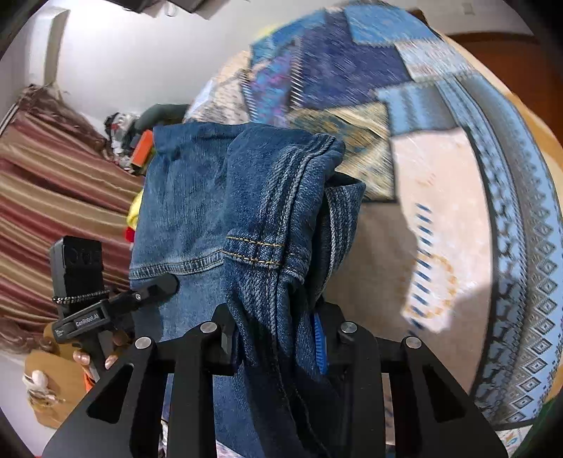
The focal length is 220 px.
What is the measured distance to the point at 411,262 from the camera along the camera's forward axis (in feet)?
0.446

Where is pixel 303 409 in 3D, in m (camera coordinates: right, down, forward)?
(0.014, 0.086, 0.080)

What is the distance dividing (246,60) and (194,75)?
41.93 inches

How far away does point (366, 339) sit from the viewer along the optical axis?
6.8 cm

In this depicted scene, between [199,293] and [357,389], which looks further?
[199,293]

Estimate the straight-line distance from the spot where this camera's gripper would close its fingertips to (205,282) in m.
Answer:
0.057

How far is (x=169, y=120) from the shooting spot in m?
1.368

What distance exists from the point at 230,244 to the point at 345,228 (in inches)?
2.12

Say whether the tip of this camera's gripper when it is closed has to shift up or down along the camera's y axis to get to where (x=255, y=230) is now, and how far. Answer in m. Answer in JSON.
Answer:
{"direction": "up", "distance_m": 0.038}

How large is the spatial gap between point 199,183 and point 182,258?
0.068 meters

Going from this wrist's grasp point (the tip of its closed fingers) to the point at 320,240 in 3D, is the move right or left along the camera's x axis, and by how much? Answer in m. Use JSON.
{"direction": "right", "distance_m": 0.020}

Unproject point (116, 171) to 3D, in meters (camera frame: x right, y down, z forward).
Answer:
(-1.378, -0.542, 1.478)

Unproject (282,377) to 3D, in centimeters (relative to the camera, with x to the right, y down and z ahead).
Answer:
(0.3, 6.3, 8.0)

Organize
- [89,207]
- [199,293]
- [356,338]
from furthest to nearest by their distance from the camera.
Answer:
[89,207] → [199,293] → [356,338]

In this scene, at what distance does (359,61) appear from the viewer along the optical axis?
0.855ft

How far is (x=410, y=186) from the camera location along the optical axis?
6.15 inches

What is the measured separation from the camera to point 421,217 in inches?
5.56

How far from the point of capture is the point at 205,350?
69 millimetres

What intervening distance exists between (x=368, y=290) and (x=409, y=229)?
0.057m

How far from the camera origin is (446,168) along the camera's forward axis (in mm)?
132

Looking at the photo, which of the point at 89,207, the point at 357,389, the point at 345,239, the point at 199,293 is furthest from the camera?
the point at 89,207

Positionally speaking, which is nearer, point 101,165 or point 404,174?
point 404,174

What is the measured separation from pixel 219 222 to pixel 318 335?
0.371ft

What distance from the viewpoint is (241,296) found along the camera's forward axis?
87 millimetres

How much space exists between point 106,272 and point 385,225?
194.6 cm

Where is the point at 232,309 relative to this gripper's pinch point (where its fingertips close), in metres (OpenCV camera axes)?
(-0.019, -0.005, -0.044)
